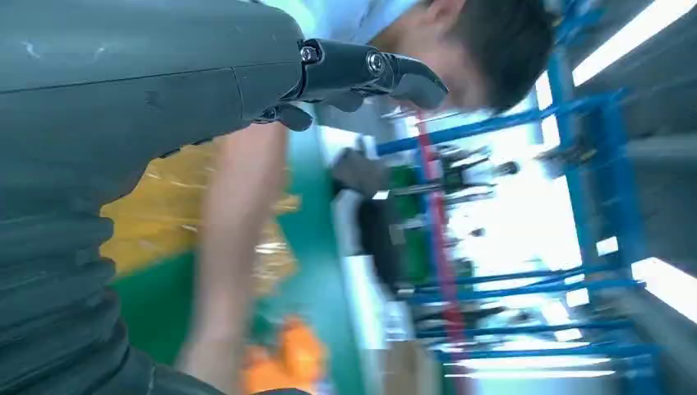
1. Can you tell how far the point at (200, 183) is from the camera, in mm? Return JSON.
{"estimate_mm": 447}
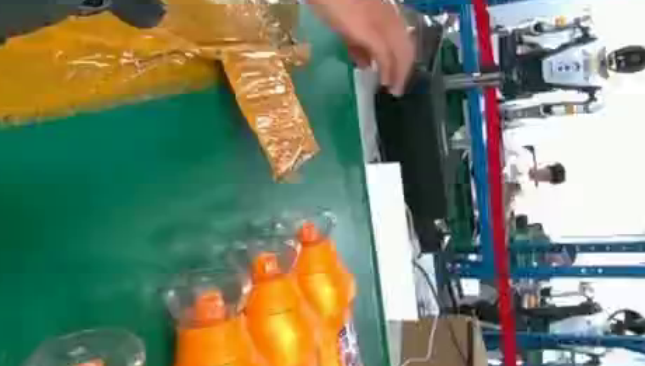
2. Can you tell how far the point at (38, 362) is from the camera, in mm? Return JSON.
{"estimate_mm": 289}
